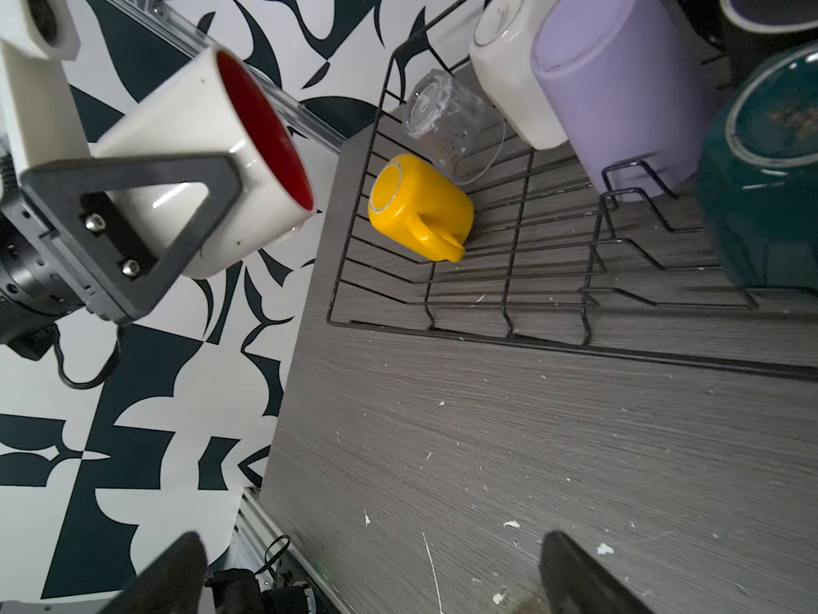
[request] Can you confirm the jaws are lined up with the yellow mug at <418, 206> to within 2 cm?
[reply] No.
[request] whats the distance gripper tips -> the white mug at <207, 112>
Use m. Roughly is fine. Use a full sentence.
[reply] The white mug at <207, 112> lies roughly 0.17 m from the fingertips.
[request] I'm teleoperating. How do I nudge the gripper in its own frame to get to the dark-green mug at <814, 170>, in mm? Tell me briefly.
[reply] It's 161 mm right, 77 mm up and 89 mm forward.
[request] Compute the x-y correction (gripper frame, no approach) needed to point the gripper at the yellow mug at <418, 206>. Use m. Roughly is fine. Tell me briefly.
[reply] It's 0.04 m right and 0.03 m up.
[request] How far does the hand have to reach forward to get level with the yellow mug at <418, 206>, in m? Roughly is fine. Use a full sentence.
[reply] The forward offset of the yellow mug at <418, 206> from the gripper's fingertips along the tool axis is 0.32 m.
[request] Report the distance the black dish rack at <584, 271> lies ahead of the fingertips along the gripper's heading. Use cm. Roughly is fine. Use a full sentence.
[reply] The axial distance from the jaws to the black dish rack at <584, 271> is 24 cm.
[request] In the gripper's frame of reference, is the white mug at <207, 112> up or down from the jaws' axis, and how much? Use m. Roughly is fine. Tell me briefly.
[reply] It's 0.10 m up in the gripper's frame.
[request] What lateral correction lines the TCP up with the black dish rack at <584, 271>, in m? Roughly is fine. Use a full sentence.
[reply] The side offset from the fingertips to the black dish rack at <584, 271> works out to 0.17 m right.
